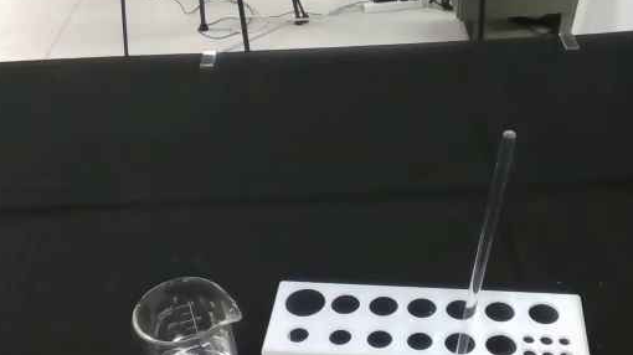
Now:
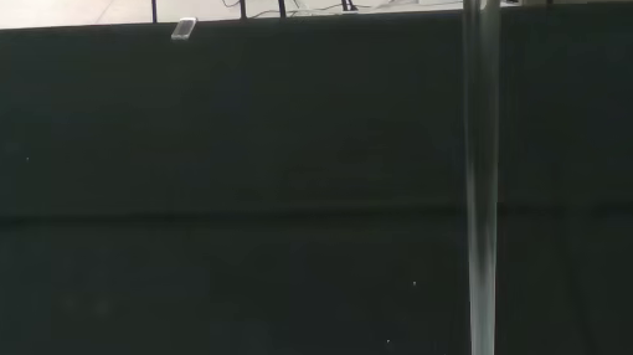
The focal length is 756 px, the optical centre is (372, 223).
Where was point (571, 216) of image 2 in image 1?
[504, 193]
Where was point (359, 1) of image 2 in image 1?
[310, 9]
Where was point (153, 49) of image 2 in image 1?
[187, 75]
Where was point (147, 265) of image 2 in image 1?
[222, 232]
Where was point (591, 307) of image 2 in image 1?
[518, 248]
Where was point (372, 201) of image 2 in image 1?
[371, 186]
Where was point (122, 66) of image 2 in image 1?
[166, 89]
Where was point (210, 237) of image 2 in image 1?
[262, 213]
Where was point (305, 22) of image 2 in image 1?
[302, 53]
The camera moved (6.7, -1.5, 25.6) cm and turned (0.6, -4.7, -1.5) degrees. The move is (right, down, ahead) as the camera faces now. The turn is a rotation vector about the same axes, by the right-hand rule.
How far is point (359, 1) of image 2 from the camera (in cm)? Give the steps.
Match in image 1: (310, 9)
Lens distortion: small
Without the rotation = (310, 9) rotated by (-0.6, 4.7, 1.5) degrees = (378, 17)
Shift in x = 378 − 359 = 19 px
Pixels from centre = 378 − 372 = 6 px
Depth = (focal length × move right − pixels from centre × move ahead) ÷ shift = (756 × 6.7 − 6 × 25.6) ÷ 19 = (5065.2 − 153.6) ÷ 19 = 4911.6 ÷ 19 = 258.5 cm
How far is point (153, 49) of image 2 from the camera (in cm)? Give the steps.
Match in image 1: (187, 75)
Lens distortion: small
Without the rotation = (187, 75) rotated by (-0.6, 4.7, 1.5) degrees = (256, 82)
Shift in x = 256 − 153 = 103 px
Pixels from centre = 256 − 372 = -116 px
Depth = (focal length × move right − pixels from centre × move ahead) ÷ shift = (756 × 6.7 − (-116) × 25.6) ÷ 103 = (5065.2 − (-2969.6)) ÷ 103 = 8034.8 ÷ 103 = 78.0 cm
